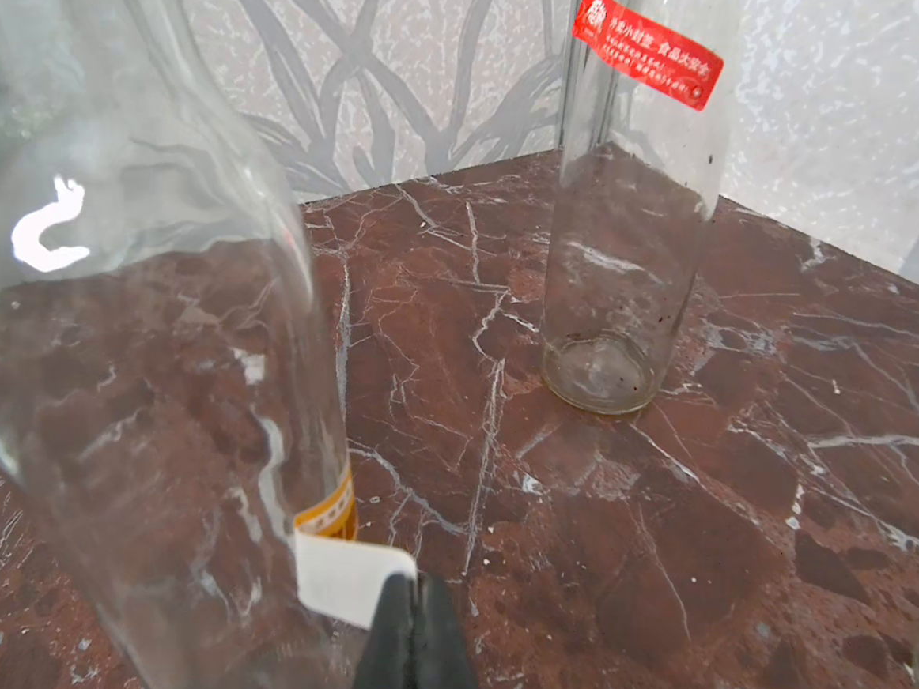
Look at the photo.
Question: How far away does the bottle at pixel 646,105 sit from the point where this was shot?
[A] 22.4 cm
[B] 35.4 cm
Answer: [A] 22.4 cm

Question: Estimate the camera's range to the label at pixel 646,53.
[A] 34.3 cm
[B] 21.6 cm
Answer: [B] 21.6 cm

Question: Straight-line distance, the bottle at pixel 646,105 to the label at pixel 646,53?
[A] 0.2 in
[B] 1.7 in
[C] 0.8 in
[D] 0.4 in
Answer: [C] 0.8 in

